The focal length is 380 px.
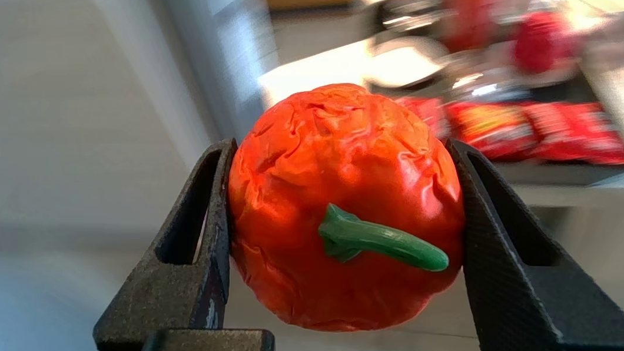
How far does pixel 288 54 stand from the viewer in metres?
0.667

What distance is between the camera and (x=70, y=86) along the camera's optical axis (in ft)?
0.964

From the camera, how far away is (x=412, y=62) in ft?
1.929

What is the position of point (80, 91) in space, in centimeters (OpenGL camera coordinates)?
(-18.1, 6.5, -29.7)

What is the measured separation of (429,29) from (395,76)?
0.135 meters

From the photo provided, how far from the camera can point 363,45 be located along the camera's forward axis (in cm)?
65.8

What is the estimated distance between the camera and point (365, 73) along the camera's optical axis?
1.966 feet

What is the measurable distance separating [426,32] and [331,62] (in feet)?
0.547

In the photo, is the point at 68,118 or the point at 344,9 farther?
the point at 344,9

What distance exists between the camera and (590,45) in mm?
530

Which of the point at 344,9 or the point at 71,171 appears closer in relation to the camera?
the point at 71,171

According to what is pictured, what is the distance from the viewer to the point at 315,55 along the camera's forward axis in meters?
0.659

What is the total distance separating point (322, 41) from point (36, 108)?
1.562ft

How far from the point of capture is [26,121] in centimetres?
33.3

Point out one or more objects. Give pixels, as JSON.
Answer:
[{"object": "green stem", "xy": [380, 239]}]

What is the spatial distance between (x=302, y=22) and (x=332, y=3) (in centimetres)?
6.6

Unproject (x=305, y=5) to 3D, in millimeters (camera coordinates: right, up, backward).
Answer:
(-12, 314, -702)
